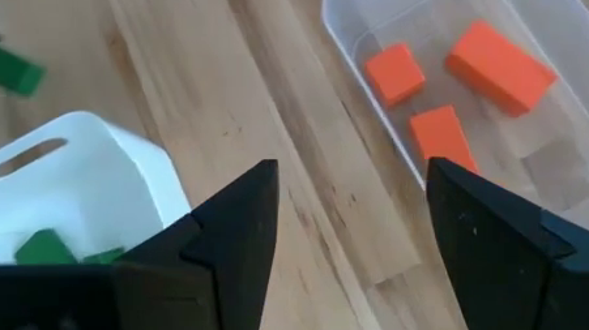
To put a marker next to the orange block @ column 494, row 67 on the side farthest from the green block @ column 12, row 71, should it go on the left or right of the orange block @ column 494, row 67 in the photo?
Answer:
right
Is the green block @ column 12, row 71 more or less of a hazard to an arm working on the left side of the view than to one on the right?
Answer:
more
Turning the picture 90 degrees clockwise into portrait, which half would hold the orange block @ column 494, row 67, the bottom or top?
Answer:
bottom
